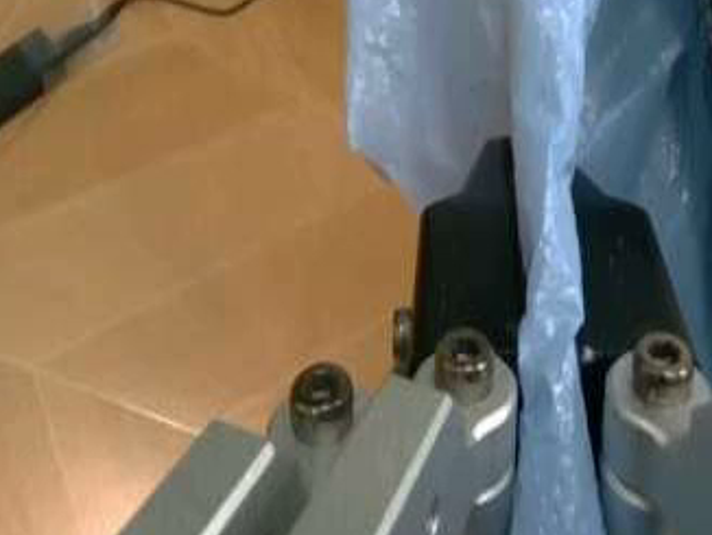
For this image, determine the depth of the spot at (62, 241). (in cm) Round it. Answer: Approximately 91 cm
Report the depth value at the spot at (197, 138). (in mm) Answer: Approximately 992 mm
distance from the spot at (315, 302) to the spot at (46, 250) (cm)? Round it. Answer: Approximately 32 cm
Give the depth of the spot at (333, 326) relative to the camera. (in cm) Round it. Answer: Approximately 94 cm
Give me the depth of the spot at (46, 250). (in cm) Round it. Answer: Approximately 91 cm
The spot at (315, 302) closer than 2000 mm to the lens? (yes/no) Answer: Yes
